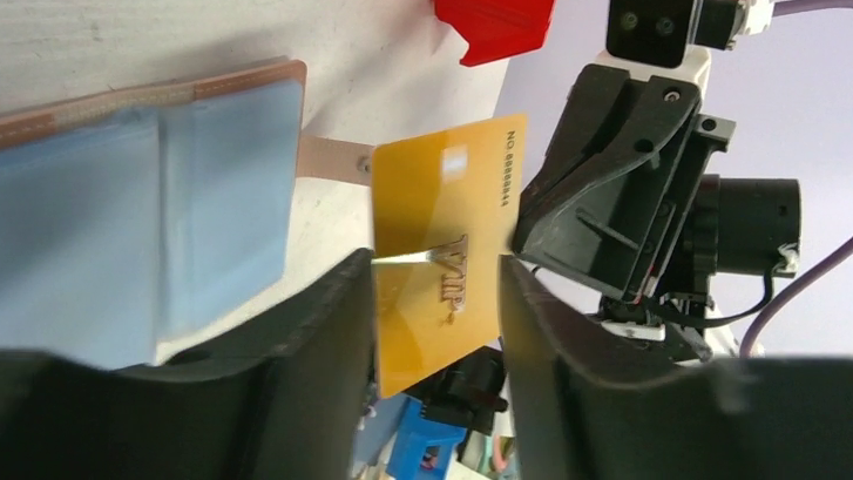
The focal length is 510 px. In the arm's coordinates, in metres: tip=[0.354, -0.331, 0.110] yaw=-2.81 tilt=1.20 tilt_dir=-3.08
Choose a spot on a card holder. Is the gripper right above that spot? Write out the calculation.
Card holder: pixel (122, 215)
Spot straight below the gripper: (193, 166)
Offset right in the picture ≈ -0.025 m
Offset up in the picture ≈ 0.014 m (as if seen from straight overhead; perspective puts the point's pixel below the landing spot)
Picture right, in the arm's axes = (cos(yaw), sin(yaw)) = (cos(-2.81), sin(-2.81)) = (-0.946, -0.326)
Picture up, in the arm's axes = (-sin(yaw), cos(yaw)) = (0.326, -0.946)
Move = offset right × picture right + offset up × picture up = -0.025 × (-0.946, -0.326) + 0.014 × (0.326, -0.946) = (0.028, -0.005) m
Target = tip + move = (0.354, -0.331) + (0.028, -0.005) = (0.382, -0.336) m
Length of the move = √(0.028² + (-0.005)²) = 0.028 m
Lined up (within 0.02 m)? 0.028 ≥ 0.02, so no
